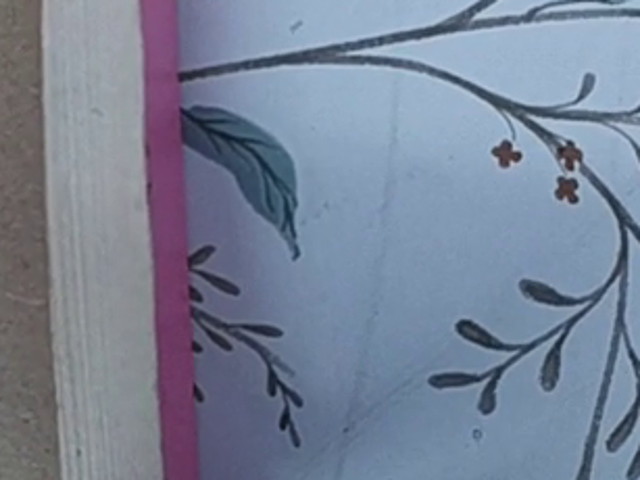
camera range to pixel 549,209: 10.3 cm.
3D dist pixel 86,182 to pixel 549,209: 6.9 cm.
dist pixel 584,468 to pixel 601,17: 6.9 cm.
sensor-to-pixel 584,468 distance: 10.2 cm.
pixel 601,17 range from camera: 10.4 cm.
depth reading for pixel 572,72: 10.4 cm.
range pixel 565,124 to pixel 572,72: 0.8 cm.
